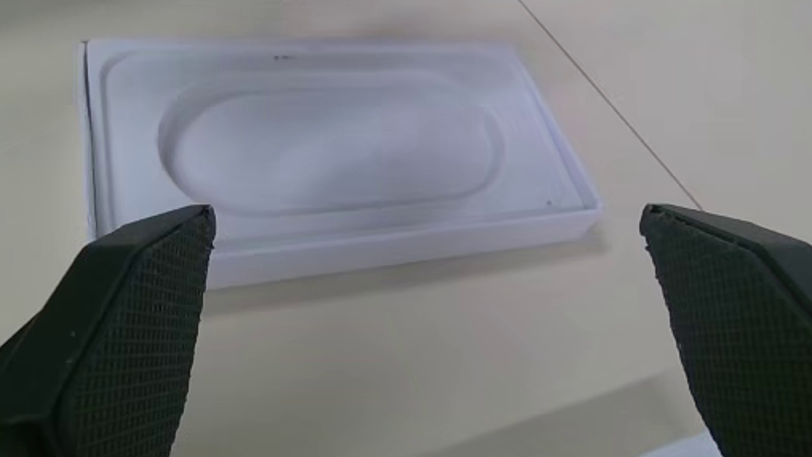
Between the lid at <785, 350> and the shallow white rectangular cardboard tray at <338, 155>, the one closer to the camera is the lid.
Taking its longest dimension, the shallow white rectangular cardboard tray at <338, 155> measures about eighteen centimetres.
